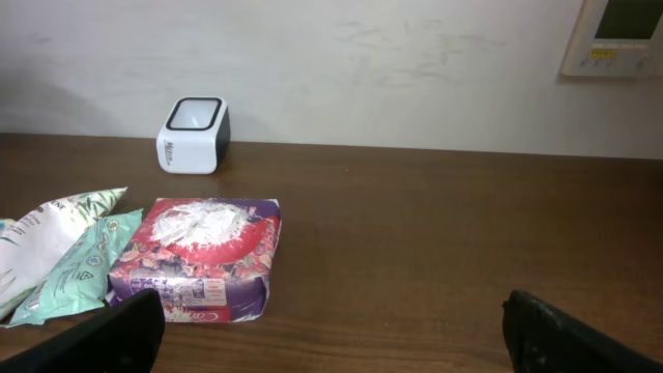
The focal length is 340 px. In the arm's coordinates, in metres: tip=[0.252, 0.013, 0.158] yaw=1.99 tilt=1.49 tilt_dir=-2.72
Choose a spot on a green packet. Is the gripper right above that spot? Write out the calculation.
Green packet: pixel (69, 293)
Spot straight below the gripper: below the picture
Gap right in the picture ≈ -0.211 m
Gap up in the picture ≈ 0.127 m
Picture right, in the arm's axes = (cos(yaw), sin(yaw)) = (cos(1.99), sin(1.99)) = (-0.407, 0.913)
Picture up, in the arm's axes = (-sin(yaw), cos(yaw)) = (-0.913, -0.407)
Move = gap right · picture right + gap up · picture up = -0.211 · (-0.407, 0.913) + 0.127 · (-0.913, -0.407) = (-0.030, -0.244) m
Target = tip + move = (0.252, 0.013) + (-0.030, -0.244) = (0.222, -0.231) m
Length of the move = √((-0.030)² + (-0.244)²) = 0.246 m
Lined up (within 0.02 m)? 0.246 ≥ 0.02, so no
